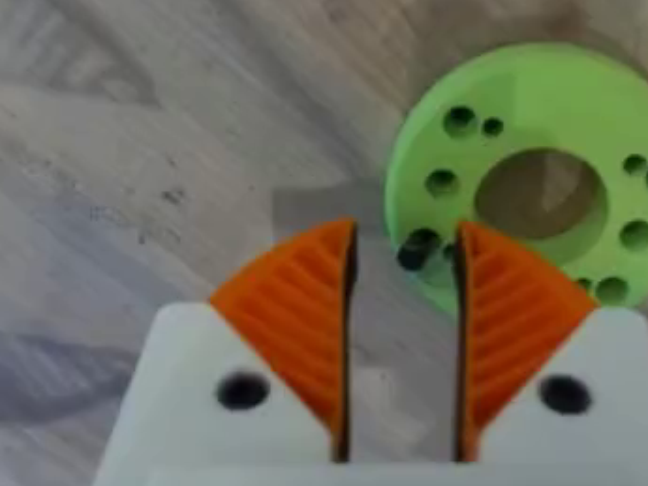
Q: Compared with the surface at <355, 188>, is the surface at <489, 355> farther from the camera?
A: No
Q: Compared with the surface at <447, 94>, is the surface at <117, 104> farther from the camera?
A: Yes
Q: Compared with the surface at <205, 60>, is the surface at <417, 353> farther from the camera?
A: Yes
Q: Tell me the distance between the camera and the surface at <639, 261>. Use inches.
A: 7.5
Q: How distant is the surface at <417, 353> from the surface at <489, 355>? Use inches.
A: 3.7
